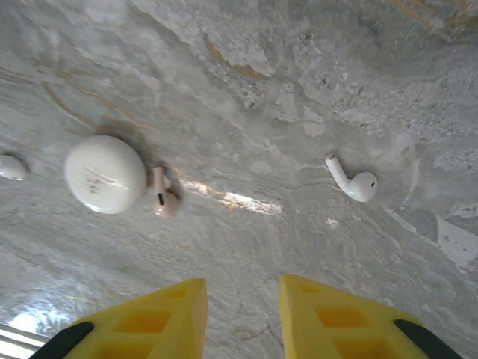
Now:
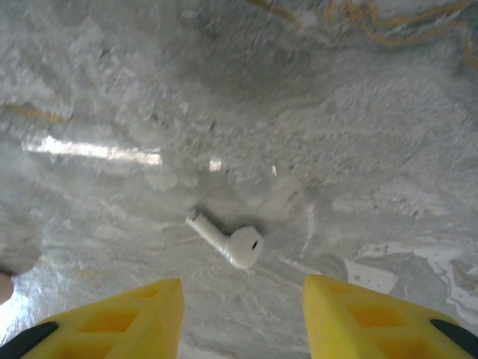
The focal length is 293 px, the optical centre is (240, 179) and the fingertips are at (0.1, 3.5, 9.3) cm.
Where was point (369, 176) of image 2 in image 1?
[466, 139]
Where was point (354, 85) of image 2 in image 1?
[463, 68]
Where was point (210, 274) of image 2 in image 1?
[324, 217]
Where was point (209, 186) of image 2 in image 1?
[345, 136]
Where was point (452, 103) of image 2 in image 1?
out of view
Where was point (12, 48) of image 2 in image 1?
[254, 31]
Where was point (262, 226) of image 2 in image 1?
[377, 175]
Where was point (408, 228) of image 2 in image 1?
out of view
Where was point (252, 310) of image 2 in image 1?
[349, 261]
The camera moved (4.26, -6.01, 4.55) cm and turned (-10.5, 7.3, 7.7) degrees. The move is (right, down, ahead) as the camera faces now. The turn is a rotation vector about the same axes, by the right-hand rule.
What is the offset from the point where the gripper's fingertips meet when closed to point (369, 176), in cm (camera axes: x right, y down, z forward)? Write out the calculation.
Same point in image 1: (466, 139)
Lens distortion: small
With the camera's turn undone = (466, 139) rotated by (10.5, -7.3, -7.7) degrees = (410, 61)
Shift in y = 61 - 176 = -115 px
Pixels from centre = 61 - 179 = -118 px
Depth = (focal length * move down - pixels from centre * move ahead) / shift = (293 * (-6.01) - (-118) * 4.55) / (-115) = (-1760.93 - (-536.9)) / (-115) = -1224.03 / (-115) = 10.6 cm
Right of the camera = (x - centre x) * depth / focal length = (369 - 240) * 10.6 / 293 = 4.7 cm
Down from the camera = (y - centre y) * depth / focal length = (176 - 179) * 10.6 / 293 = -0.1 cm
From the fingertips = (right, down, depth) - fingertips = (4.7, -0.1, 10.6) - (0.1, 3.5, 9.3) = (4.6, -3.6, 1.3) cm
Between the fingers? no
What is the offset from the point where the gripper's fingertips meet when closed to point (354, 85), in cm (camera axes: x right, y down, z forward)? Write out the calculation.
Same point in image 1: (463, 68)
Lens distortion: small
With the camera's turn undone = (463, 68) rotated by (10.5, -7.3, -7.7) degrees = (407, -14)
Shift in y = -14 - 85 = -99 px
Pixels from centre = -14 - 179 = -193 px
Depth = (focal length * move down - pixels from centre * move ahead) / shift = (293 * (-6.01) - (-193) * 4.55) / (-99) = (-1760.93 - (-878.15)) / (-99) = -882.78 / (-99) = 8.9 cm
Right of the camera = (x - centre x) * depth / focal length = (354 - 240) * 8.9 / 293 = 3.5 cm
Down from the camera = (y - centre y) * depth / focal length = (85 - 179) * 8.9 / 293 = -2.9 cm
From the fingertips = (right, down, depth) - fingertips = (3.5, -2.9, 8.9) - (0.1, 3.5, 9.3) = (3.4, -6.4, -0.4) cm
Between the fingers? no
